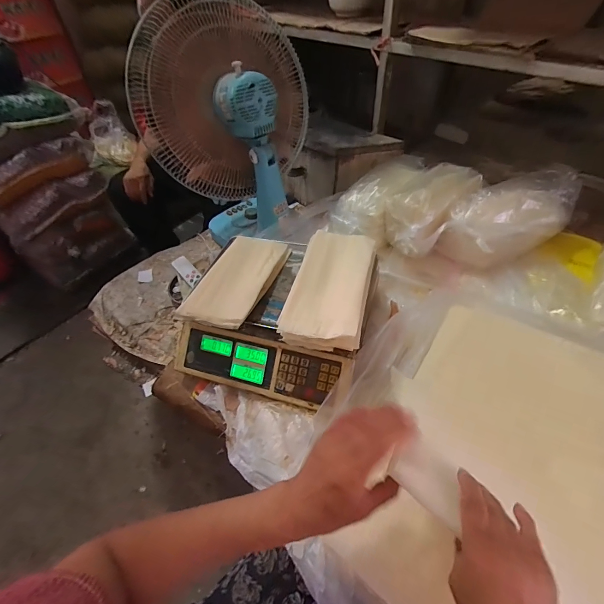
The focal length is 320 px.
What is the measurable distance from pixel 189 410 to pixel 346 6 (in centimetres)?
133.0

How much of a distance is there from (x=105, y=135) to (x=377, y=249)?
162.2 cm

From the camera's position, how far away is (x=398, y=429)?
1.021 feet

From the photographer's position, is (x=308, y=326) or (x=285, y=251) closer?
(x=308, y=326)

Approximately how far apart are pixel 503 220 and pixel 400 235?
0.221 metres

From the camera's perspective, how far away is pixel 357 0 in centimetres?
108.1

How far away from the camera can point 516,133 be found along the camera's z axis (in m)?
1.153

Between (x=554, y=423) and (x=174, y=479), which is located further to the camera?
(x=174, y=479)

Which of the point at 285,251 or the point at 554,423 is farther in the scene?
the point at 285,251

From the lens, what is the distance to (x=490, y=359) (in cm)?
53.7

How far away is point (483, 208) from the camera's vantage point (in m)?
0.734

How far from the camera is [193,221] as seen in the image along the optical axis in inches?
74.66

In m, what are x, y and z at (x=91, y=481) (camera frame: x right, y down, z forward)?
(-0.659, 0.560, 1.014)

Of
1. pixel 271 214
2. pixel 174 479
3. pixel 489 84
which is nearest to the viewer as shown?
pixel 271 214

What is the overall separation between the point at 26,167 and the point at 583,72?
5.193 ft

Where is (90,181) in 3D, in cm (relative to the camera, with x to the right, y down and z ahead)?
(-90.7, -51.4, 139.0)

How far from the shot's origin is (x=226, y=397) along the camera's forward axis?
0.593 metres

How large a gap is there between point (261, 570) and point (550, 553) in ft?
1.201

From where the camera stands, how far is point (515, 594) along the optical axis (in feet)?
0.794

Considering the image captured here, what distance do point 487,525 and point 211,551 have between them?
0.242m

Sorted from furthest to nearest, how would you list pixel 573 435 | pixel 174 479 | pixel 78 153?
1. pixel 78 153
2. pixel 174 479
3. pixel 573 435

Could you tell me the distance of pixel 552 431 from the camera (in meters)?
0.450

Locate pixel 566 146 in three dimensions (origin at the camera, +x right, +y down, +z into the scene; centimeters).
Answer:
(87.2, -51.1, 106.9)
